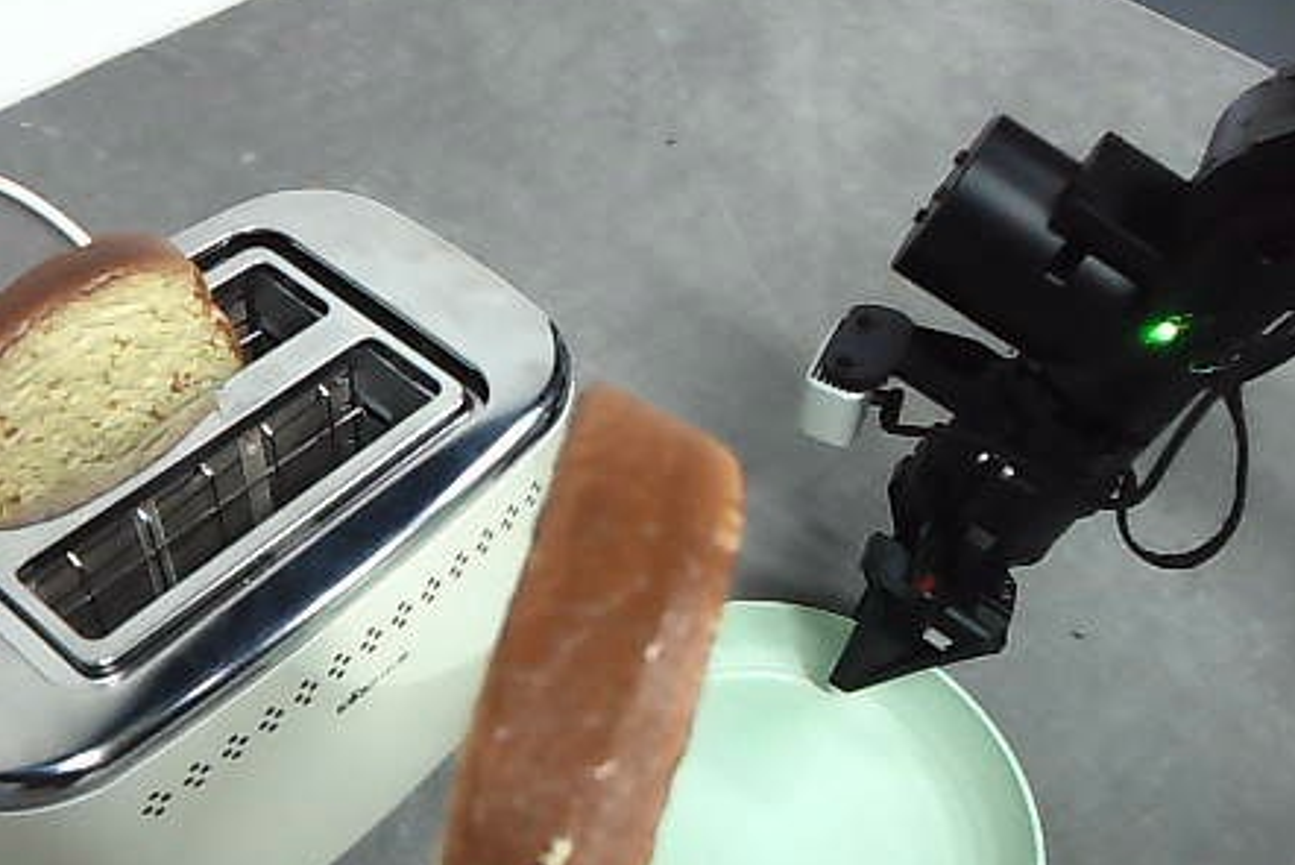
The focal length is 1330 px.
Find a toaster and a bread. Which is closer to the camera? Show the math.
Toaster: at (133, 713), depth ≈ 35.5 cm
Bread: at (92, 362), depth ≈ 40.5 cm
Comparison: 35.5 < 40.5
Answer: toaster
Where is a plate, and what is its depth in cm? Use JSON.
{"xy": [848, 845], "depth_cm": 54.5}
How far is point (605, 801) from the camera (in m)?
0.090
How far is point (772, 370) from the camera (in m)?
0.716
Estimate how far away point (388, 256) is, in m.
0.469
